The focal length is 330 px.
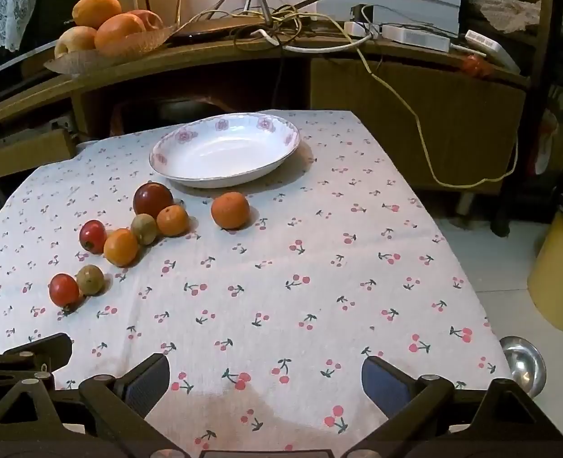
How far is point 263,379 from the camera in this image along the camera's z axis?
0.631ft

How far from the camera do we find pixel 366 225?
302 mm

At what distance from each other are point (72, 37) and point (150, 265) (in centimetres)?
44.0

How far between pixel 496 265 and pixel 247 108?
619 millimetres

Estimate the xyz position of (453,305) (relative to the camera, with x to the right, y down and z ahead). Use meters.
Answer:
(0.131, 0.054, 0.225)

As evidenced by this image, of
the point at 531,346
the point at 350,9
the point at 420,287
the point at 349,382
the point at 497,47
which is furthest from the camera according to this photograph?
the point at 350,9

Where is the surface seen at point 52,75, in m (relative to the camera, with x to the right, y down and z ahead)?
(-0.513, -0.379, 0.583)

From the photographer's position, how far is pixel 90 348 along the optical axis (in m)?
0.212

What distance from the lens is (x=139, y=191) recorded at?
315 mm

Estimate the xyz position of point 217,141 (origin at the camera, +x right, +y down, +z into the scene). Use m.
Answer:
(-0.086, -0.121, 0.447)

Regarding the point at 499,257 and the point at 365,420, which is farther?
the point at 499,257

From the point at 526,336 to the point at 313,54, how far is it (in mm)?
634

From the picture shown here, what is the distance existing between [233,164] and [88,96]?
34.5 cm

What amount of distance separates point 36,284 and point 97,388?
275 mm

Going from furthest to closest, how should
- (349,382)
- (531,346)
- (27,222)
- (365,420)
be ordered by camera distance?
(531,346) > (27,222) > (349,382) > (365,420)

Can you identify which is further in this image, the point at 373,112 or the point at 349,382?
the point at 373,112

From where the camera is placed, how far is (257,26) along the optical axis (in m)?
0.562

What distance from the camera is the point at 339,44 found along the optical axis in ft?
1.590

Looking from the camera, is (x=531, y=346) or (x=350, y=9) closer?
(x=531, y=346)

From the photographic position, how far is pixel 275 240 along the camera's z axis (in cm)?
29.5

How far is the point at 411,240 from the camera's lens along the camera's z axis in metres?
0.284

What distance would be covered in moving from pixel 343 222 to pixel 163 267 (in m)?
0.166

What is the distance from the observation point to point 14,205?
390 millimetres
